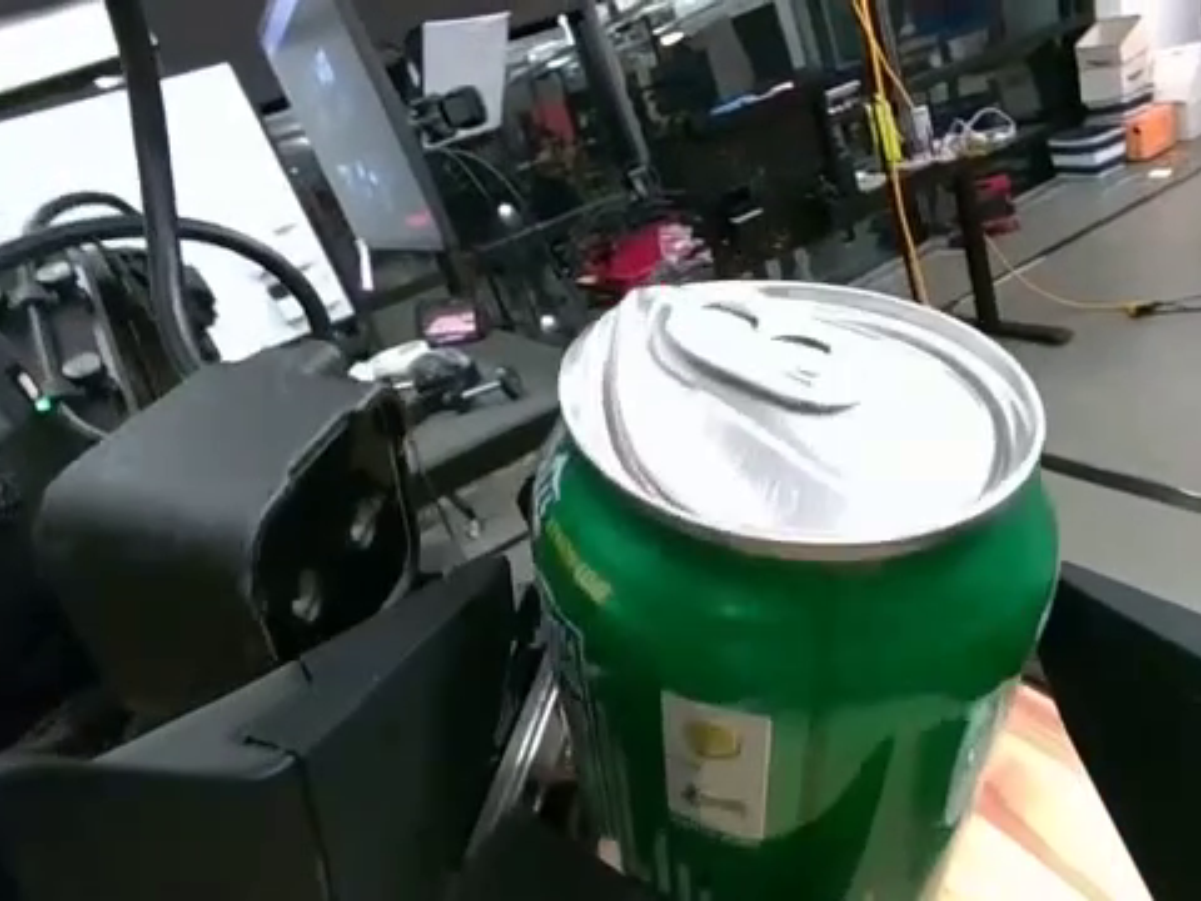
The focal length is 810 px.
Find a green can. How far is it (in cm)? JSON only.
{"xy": [796, 526], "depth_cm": 7.7}
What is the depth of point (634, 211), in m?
2.696
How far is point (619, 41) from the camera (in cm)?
349.5
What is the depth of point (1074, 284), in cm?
360.8
